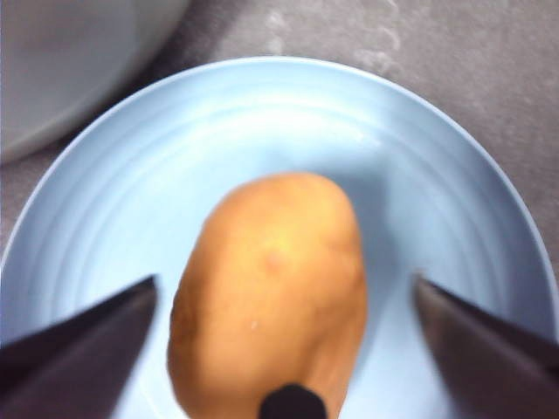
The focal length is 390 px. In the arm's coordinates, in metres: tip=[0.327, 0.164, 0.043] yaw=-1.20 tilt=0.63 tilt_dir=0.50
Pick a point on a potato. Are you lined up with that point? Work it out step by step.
Potato: pixel (268, 314)
Spot straight below the gripper: (286, 284)
Gap right in the picture ≈ -0.002 m
Gap up in the picture ≈ -0.010 m
Picture right, in the arm's axes = (cos(yaw), sin(yaw)) = (cos(-1.20), sin(-1.20)) = (0.362, -0.932)
Picture up, in the arm's axes = (-sin(yaw), cos(yaw)) = (0.932, 0.362)
Move = gap right × picture right + gap up × picture up = -0.002 × (0.362, -0.932) + (-0.010) × (0.932, 0.362) = (-0.010, -0.002) m
Goal = tip + move = (0.327, 0.164) + (-0.010, -0.002) = (0.317, 0.162) m
Distance to move = √((-0.010)² + (-0.002)²) = 0.010 m
Lined up (within 0.02 m)? 0.010 < 0.02, so yes
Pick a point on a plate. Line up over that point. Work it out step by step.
Plate: pixel (117, 209)
Spot straight below the gripper: (286, 284)
Gap right in the picture ≈ -0.076 m
Gap up in the picture ≈ 0.032 m
Picture right, in the arm's axes = (cos(yaw), sin(yaw)) = (cos(-1.20), sin(-1.20)) = (0.362, -0.932)
Picture up, in the arm's axes = (-sin(yaw), cos(yaw)) = (0.932, 0.362)
Move = gap right × picture right + gap up × picture up = -0.076 × (0.362, -0.932) + 0.032 × (0.932, 0.362) = (0.002, 0.082) m
Goal = tip + move = (0.327, 0.164) + (0.002, 0.082) = (0.329, 0.246) m
Distance to move = √(0.002² + 0.082²) = 0.082 m
Lined up to begin with (within 0.02 m)? 0.082 ≥ 0.02, so no
